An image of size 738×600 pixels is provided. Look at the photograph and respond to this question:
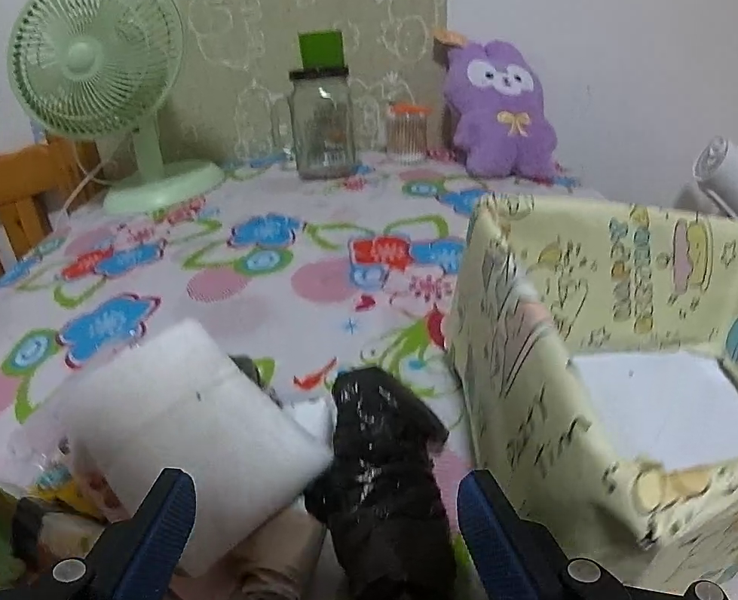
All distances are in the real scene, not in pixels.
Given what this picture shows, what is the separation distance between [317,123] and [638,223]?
40.9 cm

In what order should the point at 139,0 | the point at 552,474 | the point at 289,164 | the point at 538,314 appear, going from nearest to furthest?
the point at 552,474 → the point at 538,314 → the point at 139,0 → the point at 289,164

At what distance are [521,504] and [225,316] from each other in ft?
0.790

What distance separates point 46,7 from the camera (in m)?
0.336

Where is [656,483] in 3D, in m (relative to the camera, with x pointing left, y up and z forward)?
(-0.059, -0.034, 0.075)

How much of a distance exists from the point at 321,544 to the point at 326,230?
0.306 metres

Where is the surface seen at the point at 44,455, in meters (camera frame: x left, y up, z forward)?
(0.177, -0.081, 0.198)

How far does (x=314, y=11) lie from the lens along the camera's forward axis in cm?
56.9

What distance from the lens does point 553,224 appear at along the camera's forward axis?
20.2 centimetres

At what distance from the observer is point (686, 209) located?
728 millimetres

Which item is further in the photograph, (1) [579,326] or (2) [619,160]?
(2) [619,160]

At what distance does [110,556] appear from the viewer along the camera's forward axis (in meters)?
0.067

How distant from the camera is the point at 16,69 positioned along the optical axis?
37.2 cm

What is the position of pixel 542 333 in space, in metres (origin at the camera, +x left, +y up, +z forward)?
(-0.047, -0.008, 0.119)

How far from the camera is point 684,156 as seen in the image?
2.211ft

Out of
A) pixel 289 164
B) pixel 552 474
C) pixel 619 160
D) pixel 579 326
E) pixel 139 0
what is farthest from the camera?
pixel 619 160

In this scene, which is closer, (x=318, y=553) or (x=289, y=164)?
(x=318, y=553)

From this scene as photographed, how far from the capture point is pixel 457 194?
50.1 centimetres

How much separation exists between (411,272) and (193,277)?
17.5cm

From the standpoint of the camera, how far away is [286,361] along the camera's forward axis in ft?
0.869

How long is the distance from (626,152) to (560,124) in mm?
138

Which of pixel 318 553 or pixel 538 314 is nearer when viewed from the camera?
pixel 538 314

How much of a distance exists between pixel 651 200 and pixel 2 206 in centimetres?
116.7
